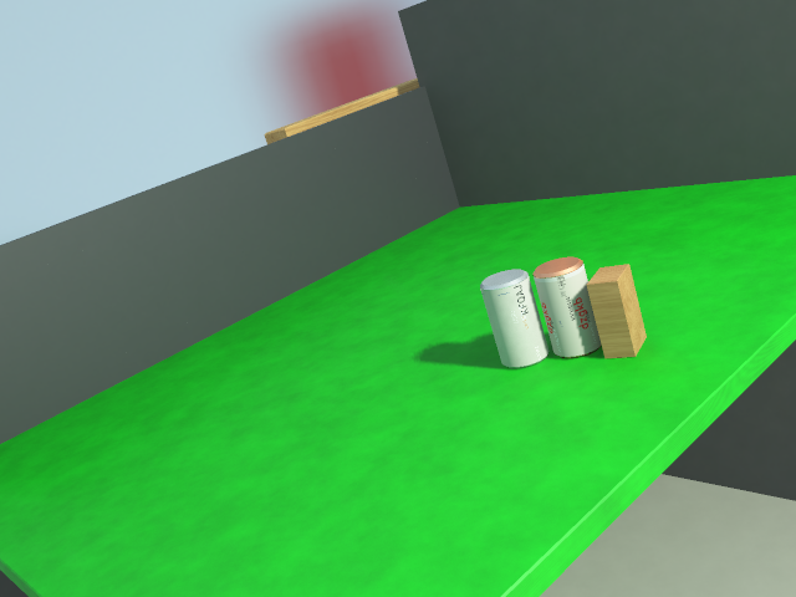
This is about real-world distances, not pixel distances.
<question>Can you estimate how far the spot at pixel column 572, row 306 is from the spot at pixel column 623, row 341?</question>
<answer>Approx. 0.077 m</answer>
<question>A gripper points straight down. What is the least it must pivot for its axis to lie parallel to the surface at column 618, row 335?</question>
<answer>Approx. 0 deg</answer>
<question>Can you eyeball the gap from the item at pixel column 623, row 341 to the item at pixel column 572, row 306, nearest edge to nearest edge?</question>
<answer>Approx. 0.014 m</answer>
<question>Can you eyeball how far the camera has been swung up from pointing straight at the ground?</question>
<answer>Approx. 74 deg</answer>
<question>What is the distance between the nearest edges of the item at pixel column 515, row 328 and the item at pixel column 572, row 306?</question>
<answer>Approx. 0.006 m</answer>
